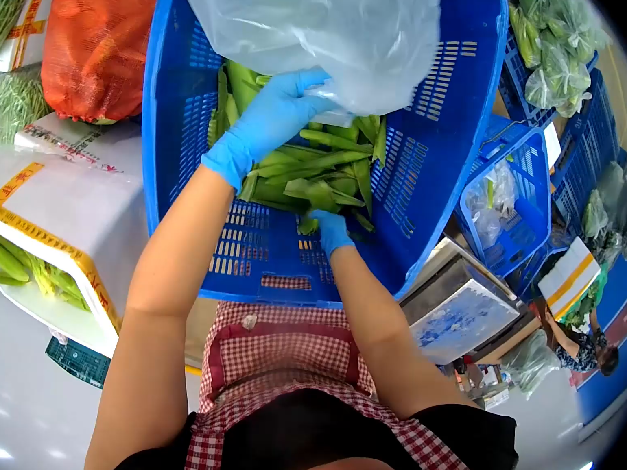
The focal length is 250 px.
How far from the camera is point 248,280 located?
0.45 m

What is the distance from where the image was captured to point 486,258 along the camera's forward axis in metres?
1.16

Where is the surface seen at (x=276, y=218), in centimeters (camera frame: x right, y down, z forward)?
(-9.2, -4.2, 62.4)

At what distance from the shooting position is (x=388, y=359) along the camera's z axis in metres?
0.29

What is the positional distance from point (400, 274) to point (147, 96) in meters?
0.49

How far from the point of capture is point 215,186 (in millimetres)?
215

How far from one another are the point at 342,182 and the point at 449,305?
462 mm

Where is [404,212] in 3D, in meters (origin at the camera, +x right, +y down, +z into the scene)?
(0.185, -0.045, 0.485)

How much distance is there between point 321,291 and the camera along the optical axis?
0.47 m

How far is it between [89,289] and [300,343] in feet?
1.29

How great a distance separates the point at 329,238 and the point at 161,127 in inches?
13.41

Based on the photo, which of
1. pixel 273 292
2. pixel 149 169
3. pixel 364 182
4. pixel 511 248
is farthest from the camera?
pixel 511 248

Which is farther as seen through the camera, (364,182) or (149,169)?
(364,182)

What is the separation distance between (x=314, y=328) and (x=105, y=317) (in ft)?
1.33

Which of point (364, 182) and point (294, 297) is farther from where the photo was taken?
point (364, 182)

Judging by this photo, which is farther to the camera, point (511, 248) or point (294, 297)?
point (511, 248)

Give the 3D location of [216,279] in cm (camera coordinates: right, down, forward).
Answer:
(-17.7, 8.2, 43.1)

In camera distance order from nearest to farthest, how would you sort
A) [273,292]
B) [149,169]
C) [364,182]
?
1. [149,169]
2. [273,292]
3. [364,182]

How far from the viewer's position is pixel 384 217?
0.54 meters

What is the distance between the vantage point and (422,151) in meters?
0.43

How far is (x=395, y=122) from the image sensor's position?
0.52m

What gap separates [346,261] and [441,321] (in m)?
0.49

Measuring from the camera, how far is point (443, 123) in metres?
0.36
